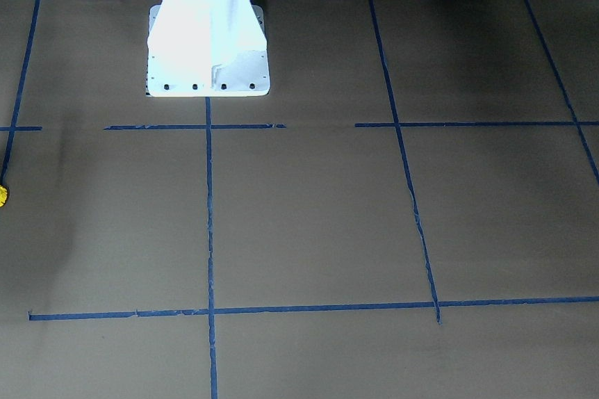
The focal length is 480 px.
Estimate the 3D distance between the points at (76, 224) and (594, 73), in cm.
120.2
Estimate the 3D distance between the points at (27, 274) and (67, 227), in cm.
10.8
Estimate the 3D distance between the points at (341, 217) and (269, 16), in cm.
54.6
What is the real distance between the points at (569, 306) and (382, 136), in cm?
47.5
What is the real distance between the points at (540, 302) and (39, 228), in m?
0.926
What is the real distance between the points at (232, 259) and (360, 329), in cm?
25.8
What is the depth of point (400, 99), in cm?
105.2
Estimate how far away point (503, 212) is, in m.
0.941
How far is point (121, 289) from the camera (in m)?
0.842
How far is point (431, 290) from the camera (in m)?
0.872
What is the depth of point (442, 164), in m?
0.980
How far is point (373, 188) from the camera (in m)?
0.958
